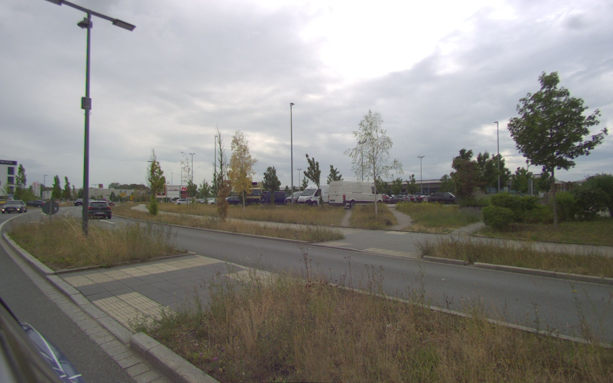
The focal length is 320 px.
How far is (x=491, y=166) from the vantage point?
119 feet

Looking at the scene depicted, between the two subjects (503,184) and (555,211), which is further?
(503,184)

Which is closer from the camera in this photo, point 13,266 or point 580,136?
point 13,266

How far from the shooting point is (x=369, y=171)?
20.2 m

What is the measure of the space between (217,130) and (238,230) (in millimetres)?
6089

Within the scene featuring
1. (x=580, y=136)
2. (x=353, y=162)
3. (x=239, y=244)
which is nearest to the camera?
(x=239, y=244)

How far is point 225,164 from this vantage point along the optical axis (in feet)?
57.9

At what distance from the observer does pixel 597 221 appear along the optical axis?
45.9ft

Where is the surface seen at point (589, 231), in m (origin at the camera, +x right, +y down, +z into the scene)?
(10.98, 1.52, 12.14)

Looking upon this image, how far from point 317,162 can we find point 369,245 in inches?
688

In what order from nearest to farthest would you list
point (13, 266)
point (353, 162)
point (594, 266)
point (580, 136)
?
point (13, 266) → point (594, 266) → point (580, 136) → point (353, 162)

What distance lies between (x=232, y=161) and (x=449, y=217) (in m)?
17.9

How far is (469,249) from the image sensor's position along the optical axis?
8.64m

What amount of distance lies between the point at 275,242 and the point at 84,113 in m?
7.27

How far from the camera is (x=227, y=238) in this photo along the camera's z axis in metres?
12.9

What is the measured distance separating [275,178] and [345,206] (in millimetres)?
10190

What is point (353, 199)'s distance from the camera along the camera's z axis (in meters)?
29.0

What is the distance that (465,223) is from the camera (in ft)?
53.1

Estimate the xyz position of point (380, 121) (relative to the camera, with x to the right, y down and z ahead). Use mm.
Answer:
(4829, -4082, 19483)

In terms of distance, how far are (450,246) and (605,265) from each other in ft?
10.5

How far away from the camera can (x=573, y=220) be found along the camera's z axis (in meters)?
14.9

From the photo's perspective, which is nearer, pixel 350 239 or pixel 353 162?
pixel 350 239

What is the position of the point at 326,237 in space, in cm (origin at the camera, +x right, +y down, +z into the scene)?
(93, 171, 1196)
